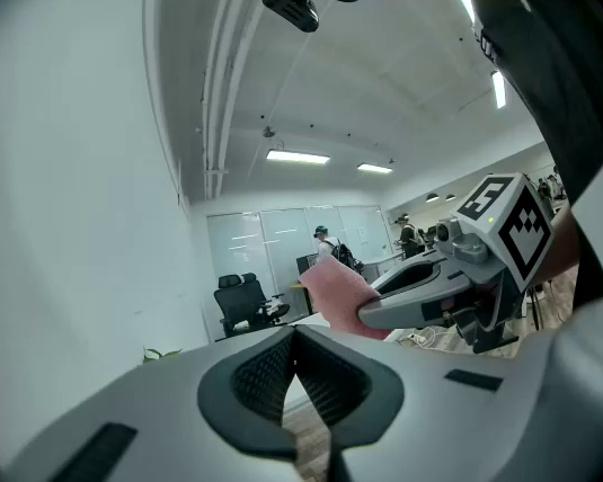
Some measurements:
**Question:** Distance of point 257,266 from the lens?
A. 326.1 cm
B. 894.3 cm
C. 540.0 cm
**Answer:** A. 326.1 cm

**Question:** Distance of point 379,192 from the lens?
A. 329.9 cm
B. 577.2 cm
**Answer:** B. 577.2 cm

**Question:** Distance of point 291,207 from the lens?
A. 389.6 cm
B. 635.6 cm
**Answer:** A. 389.6 cm

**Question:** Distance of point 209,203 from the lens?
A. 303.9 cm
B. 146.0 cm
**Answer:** A. 303.9 cm

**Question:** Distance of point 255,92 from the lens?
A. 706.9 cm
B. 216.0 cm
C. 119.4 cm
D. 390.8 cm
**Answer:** B. 216.0 cm

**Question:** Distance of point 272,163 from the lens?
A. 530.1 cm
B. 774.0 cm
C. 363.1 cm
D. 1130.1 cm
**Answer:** C. 363.1 cm

